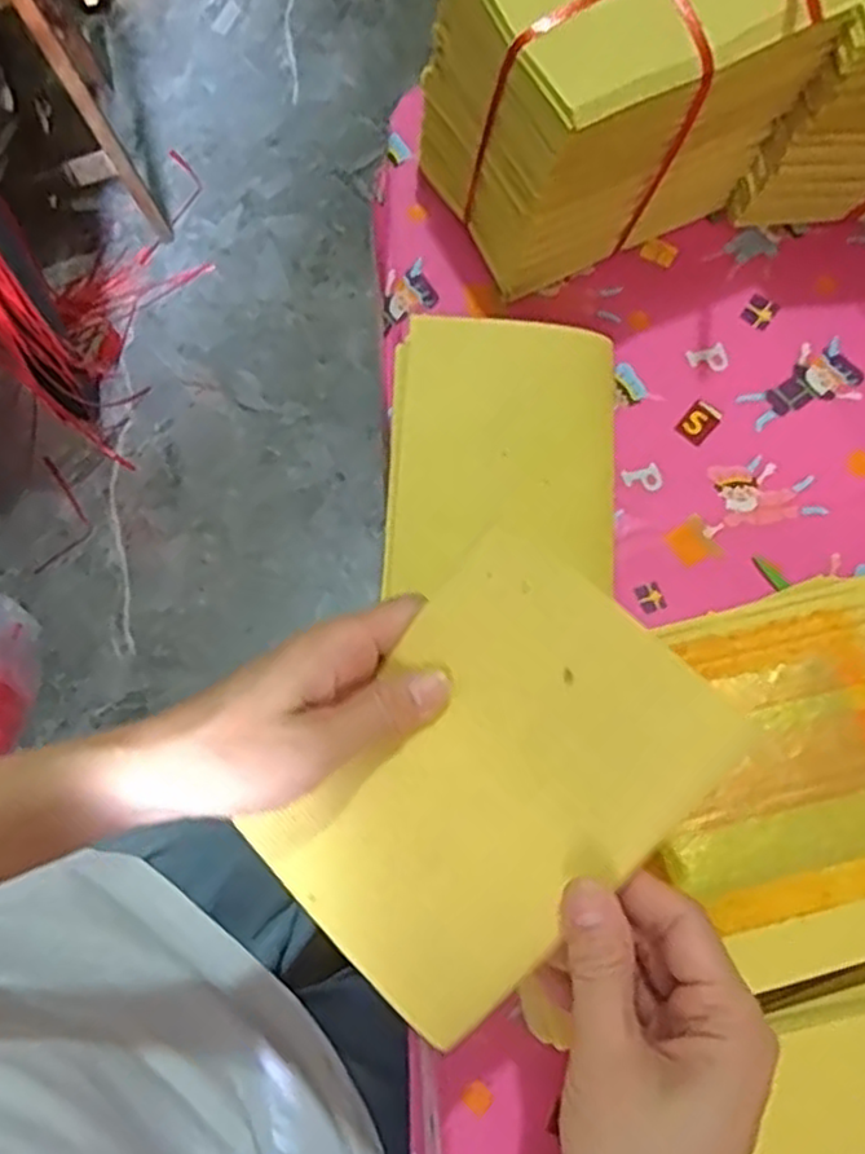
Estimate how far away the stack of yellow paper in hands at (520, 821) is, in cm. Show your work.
Edges: (635, 619), (342, 953)
True size: about 16.3 cm
Size in the image = sqrt((635 - 342)^2 + (953 - 619)^2) = 444 px
Focal length: about 850 px
Depth = focal length * true size / size in the image = 850 * 16.3 / 444 = 31.2 cm
